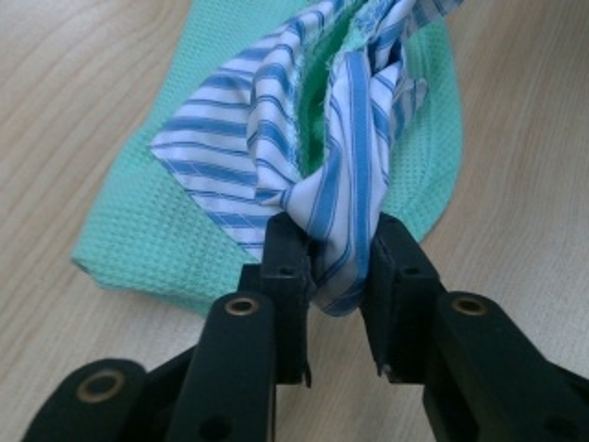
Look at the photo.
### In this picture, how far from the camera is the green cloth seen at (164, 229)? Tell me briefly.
0.139m.

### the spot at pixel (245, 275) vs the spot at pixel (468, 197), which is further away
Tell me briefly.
The spot at pixel (468, 197), I'd say.

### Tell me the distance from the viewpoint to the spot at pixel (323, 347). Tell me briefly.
Roughly 0.137m from the viewpoint.

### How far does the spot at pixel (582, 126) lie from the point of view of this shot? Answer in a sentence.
The depth is 0.172m.

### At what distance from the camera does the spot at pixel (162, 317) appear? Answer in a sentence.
I'd estimate 0.138m.

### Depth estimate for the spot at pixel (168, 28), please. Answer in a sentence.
Its depth is about 0.183m.

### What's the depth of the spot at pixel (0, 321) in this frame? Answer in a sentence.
It's roughly 0.135m from the lens.

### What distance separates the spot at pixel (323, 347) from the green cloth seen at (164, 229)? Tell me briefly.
Close to 0.068m.

